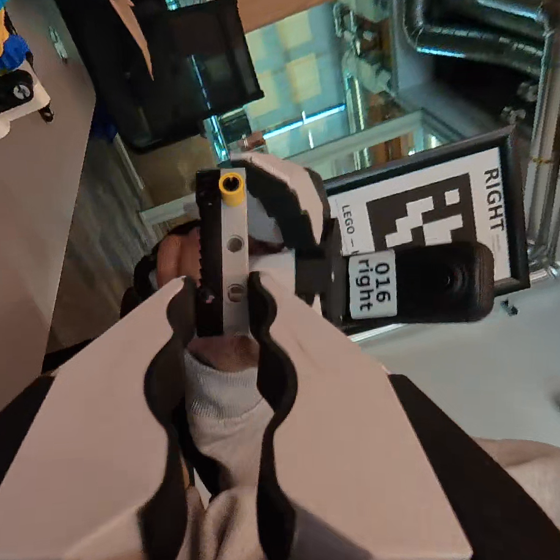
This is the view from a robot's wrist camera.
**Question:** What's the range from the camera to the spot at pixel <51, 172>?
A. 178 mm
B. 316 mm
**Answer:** B. 316 mm

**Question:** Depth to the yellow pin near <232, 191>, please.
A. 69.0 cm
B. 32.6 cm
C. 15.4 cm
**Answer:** C. 15.4 cm

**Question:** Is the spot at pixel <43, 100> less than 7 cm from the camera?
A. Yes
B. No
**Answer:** B. No

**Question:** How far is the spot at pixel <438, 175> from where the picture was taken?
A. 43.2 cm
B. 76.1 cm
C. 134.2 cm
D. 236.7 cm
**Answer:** B. 76.1 cm

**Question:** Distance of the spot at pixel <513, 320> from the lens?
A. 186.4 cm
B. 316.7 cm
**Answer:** B. 316.7 cm

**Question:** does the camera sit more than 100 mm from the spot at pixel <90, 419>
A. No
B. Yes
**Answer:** A. No

